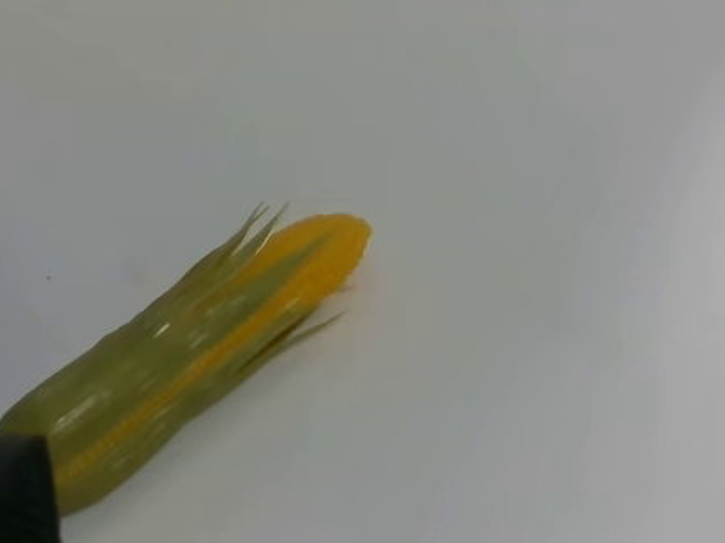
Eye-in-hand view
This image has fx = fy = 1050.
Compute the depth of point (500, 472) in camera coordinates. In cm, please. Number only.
42.7
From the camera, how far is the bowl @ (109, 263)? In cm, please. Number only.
not in frame
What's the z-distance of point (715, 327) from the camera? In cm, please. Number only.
47.1
